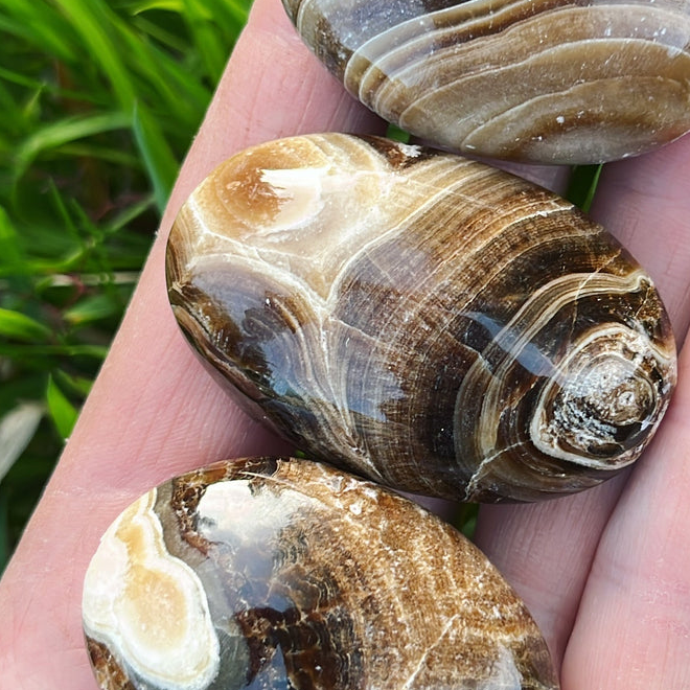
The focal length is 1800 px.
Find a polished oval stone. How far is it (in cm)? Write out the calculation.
Pixel: (422, 317)
Edge pixels: (174, 224), (664, 407)
Apparent size = sqrt((664 - 174)^2 + (407 - 224)^2) = 523 px
True size: about 5.9 cm
Depth = focal length * true size / apparent size = 1800 * 5.9 / 523 = 20.3 cm
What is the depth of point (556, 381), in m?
0.201
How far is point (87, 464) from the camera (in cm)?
21.5
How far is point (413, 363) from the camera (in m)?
0.201
